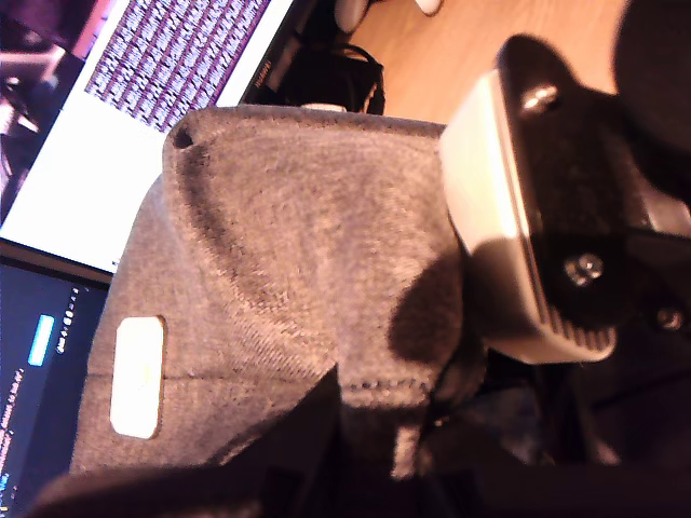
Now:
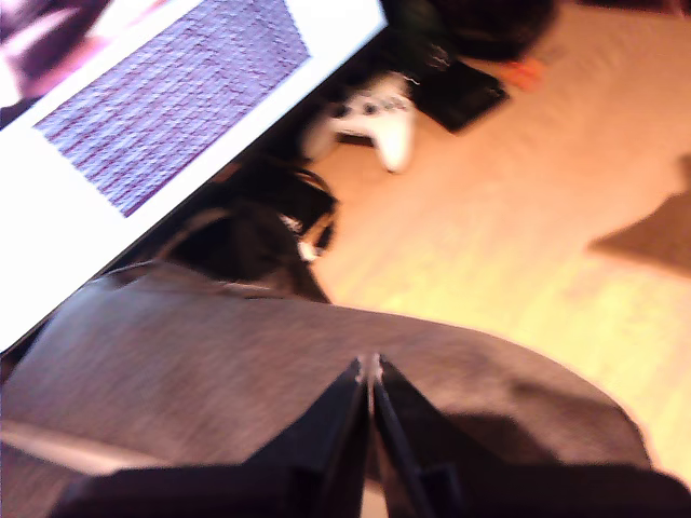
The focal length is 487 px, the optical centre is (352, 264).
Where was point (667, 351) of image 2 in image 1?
out of view
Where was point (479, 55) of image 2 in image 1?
out of view
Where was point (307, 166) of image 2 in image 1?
[347, 41]
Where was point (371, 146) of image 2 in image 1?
out of view
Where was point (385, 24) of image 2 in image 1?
out of view
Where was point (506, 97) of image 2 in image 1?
out of view
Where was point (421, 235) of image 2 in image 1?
[470, 72]
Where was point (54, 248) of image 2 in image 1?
[148, 187]
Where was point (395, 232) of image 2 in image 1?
[443, 78]
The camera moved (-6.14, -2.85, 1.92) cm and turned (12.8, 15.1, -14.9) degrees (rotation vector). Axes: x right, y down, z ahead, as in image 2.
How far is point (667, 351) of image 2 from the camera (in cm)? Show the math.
Same point in image 1: out of view, so can't triangulate
Estimated depth ~ 39.4 cm
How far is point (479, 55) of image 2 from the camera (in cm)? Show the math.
Same point in image 1: out of view, so can't triangulate
Estimated depth ~ 65.6 cm
